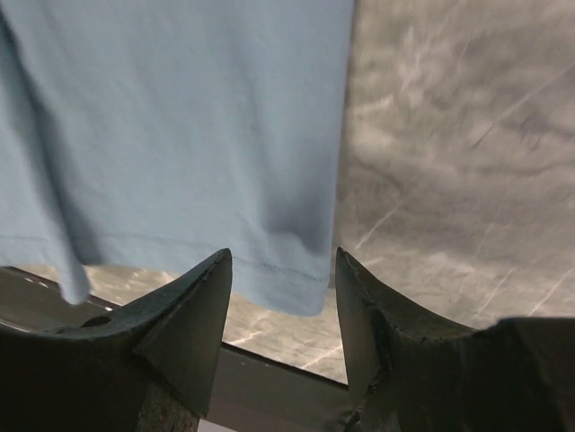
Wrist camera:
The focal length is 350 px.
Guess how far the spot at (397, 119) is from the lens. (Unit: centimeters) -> 13.9 cm, roughly.
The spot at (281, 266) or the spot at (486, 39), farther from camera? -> I'd go with the spot at (281, 266).
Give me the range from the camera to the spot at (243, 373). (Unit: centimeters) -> I'd say 26.4 cm.
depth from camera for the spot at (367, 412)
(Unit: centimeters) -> Somewhere near 8.2 cm.
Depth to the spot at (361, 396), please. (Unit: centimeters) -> About 8.7 cm.
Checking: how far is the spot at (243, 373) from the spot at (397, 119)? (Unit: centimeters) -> That's roughly 21.6 cm.
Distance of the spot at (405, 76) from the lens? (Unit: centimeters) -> About 13.0 cm from the camera.
